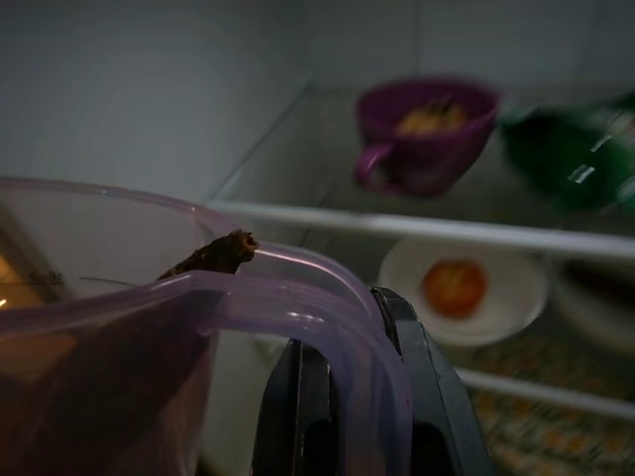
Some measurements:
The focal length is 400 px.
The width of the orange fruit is 58 mm.
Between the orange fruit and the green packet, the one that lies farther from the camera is the orange fruit.
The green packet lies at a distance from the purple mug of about 96 mm.
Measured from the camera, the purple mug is 254 mm away.
